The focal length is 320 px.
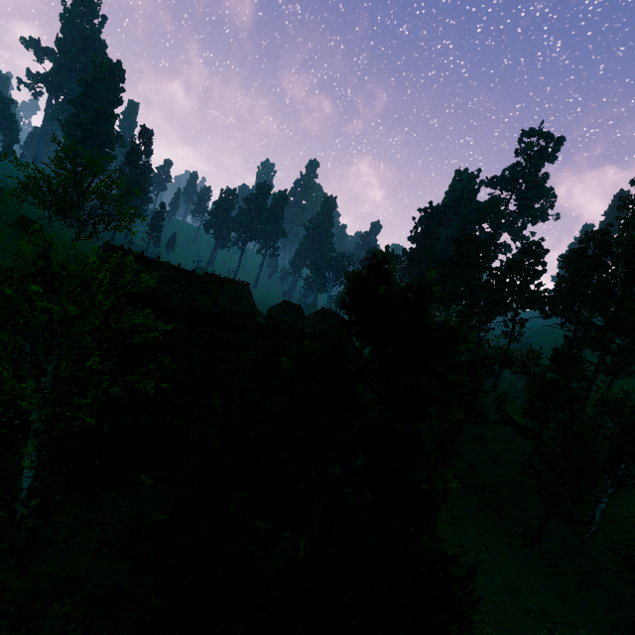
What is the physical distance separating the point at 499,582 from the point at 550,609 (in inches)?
95.9

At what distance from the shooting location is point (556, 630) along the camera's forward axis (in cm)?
1502

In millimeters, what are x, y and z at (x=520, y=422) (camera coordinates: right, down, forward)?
(28518, 14712, 44625)

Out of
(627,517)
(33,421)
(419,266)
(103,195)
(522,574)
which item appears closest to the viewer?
(33,421)

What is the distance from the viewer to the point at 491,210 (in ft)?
224

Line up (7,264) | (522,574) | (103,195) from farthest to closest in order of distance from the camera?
(7,264) > (103,195) > (522,574)

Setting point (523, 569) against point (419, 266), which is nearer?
point (523, 569)

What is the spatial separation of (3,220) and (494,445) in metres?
79.9

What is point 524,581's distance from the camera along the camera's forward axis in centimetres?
1759

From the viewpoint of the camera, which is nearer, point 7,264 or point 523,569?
point 523,569

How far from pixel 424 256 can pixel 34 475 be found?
251ft

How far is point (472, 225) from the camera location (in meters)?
74.2

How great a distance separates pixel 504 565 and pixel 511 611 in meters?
3.61

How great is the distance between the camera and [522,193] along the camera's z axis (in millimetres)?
79375

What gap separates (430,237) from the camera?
7375 cm

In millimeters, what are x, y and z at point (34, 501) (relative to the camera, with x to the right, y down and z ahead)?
(-9926, 6449, 11125)

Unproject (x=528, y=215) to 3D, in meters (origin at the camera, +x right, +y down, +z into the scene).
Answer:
(47.77, -23.04, 71.94)

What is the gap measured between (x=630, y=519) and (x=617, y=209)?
50708mm

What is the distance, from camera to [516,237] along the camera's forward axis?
77250 mm

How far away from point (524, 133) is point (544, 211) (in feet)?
65.1

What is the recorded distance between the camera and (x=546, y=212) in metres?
70.1

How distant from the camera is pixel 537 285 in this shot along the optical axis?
60125mm

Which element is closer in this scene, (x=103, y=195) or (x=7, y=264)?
(x=103, y=195)
